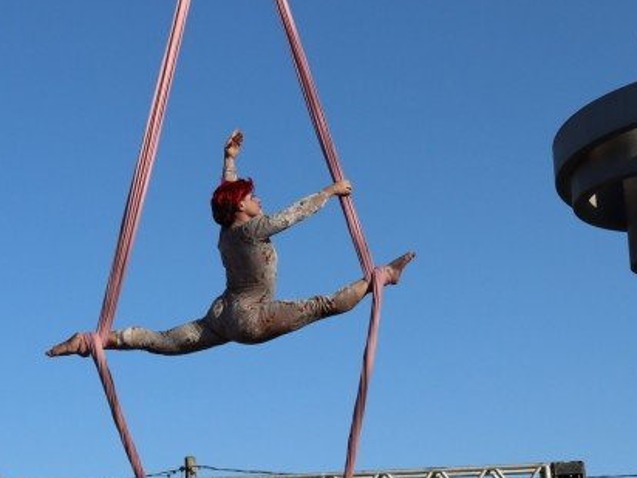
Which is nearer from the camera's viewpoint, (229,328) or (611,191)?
(229,328)

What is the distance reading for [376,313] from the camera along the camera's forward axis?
27.8 feet

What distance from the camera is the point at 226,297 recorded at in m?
8.59

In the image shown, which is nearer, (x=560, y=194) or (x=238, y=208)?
(x=238, y=208)

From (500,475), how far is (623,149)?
5.08 metres

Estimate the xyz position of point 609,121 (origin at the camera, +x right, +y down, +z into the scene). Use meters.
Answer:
(4.14, -1.67, 22.88)

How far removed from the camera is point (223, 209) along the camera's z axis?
28.2 feet

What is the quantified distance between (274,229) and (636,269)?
58.6ft

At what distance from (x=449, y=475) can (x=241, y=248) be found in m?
15.1

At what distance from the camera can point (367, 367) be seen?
8419 mm

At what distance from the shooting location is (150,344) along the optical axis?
855cm

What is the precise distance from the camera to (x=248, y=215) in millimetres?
8599

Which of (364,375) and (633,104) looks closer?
(364,375)

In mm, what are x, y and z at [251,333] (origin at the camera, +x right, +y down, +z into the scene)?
(-357, 500, 8483)

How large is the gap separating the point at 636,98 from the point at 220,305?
15.0 m

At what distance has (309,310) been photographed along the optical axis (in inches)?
336

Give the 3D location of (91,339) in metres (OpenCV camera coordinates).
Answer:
(-1.18, 0.52, 8.31)

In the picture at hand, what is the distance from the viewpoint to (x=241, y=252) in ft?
27.8

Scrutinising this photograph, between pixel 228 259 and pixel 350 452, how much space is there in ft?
3.99

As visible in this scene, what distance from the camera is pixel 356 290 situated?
8611mm

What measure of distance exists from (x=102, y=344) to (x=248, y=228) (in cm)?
98
